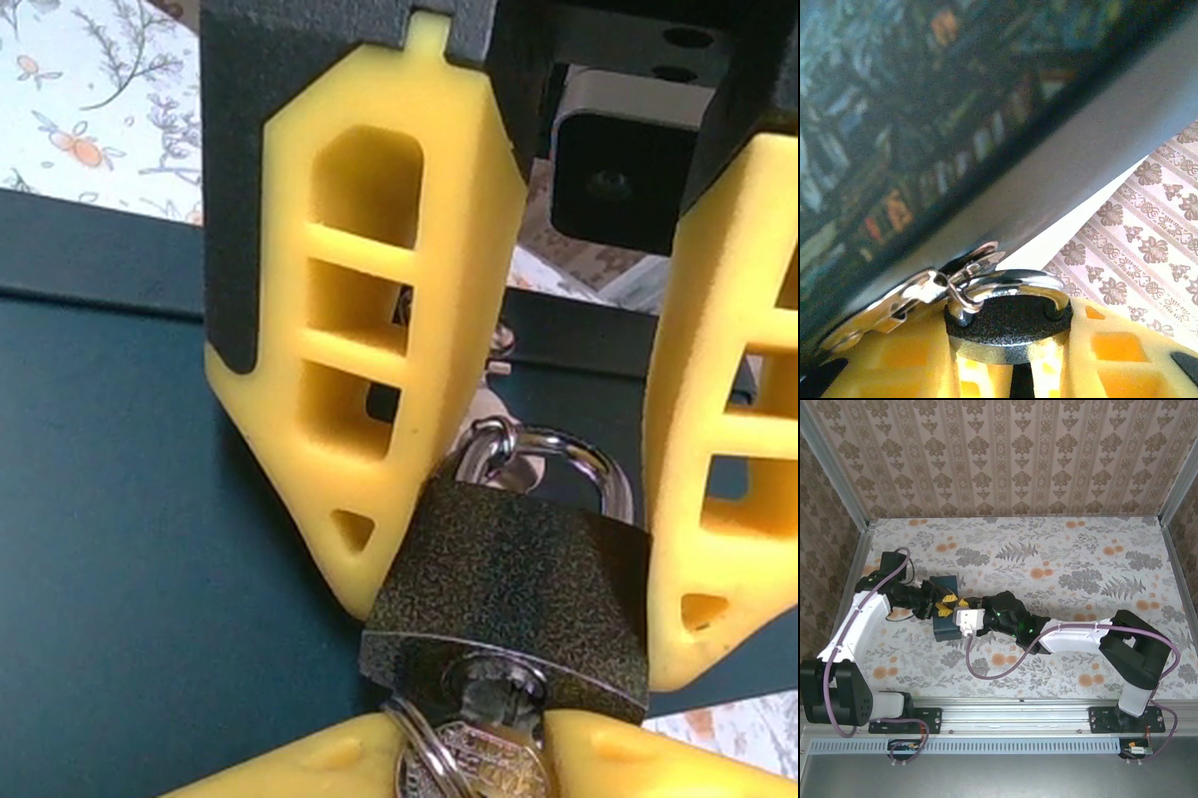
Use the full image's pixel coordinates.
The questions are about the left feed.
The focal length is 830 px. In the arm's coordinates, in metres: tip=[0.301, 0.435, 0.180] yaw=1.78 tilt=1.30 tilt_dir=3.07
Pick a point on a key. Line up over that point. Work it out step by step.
Key: at (492, 792)
Where the gripper would land: (476, 750)
Error right in the picture ≈ -0.006 m
Error up in the picture ≈ -0.008 m
Picture right, in the arm's axes = (cos(yaw), sin(yaw)) = (cos(1.78), sin(1.78)) = (-0.208, 0.978)
Picture up, in the arm's axes = (-sin(yaw), cos(yaw)) = (-0.978, -0.208)
Move = error right × picture right + error up × picture up = -0.006 × (-0.208, 0.978) + (-0.008) × (-0.978, -0.208) = (0.009, -0.004) m
New position = tip + move = (0.301, 0.435) + (0.009, -0.004) = (0.310, 0.431) m
Distance to move = √(0.009² + (-0.004)²) = 0.010 m
Lined up already (within 0.02 m)? 0.010 < 0.02, so yes
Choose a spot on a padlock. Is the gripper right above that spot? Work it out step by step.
Padlock: at (509, 601)
Where the gripper would land: (476, 750)
Error right in the picture ≈ -0.009 m, after correcting for the viewing angle (in raw pixels, the point is right of the landing spot)
Error up in the picture ≈ 0.009 m
Picture right, in the arm's axes = (cos(yaw), sin(yaw)) = (cos(1.78), sin(1.78)) = (-0.208, 0.978)
Picture up, in the arm's axes = (-sin(yaw), cos(yaw)) = (-0.978, -0.208)
Move = error right × picture right + error up × picture up = -0.009 × (-0.208, 0.978) + 0.009 × (-0.978, -0.208) = (-0.007, -0.011) m
New position = tip + move = (0.301, 0.435) + (-0.007, -0.011) = (0.294, 0.424) m
Distance to move = √((-0.007)² + (-0.011)²) = 0.013 m
Lined up (within 0.02 m)? 0.013 < 0.02, so yes
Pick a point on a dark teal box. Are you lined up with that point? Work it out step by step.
Dark teal box: at (35, 562)
Where the gripper would land: (476, 750)
Error right in the picture ≈ -0.046 m
Error up in the picture ≈ 0.016 m
Picture right, in the arm's axes = (cos(yaw), sin(yaw)) = (cos(1.78), sin(1.78)) = (-0.208, 0.978)
Picture up, in the arm's axes = (-sin(yaw), cos(yaw)) = (-0.978, -0.208)
Move = error right × picture right + error up × picture up = -0.046 × (-0.208, 0.978) + 0.016 × (-0.978, -0.208) = (-0.006, -0.048) m
New position = tip + move = (0.301, 0.435) + (-0.006, -0.048) = (0.295, 0.387) m
Distance to move = √((-0.006)² + (-0.048)²) = 0.048 m
Lined up (within 0.02 m)? 0.048 ≥ 0.02, so no
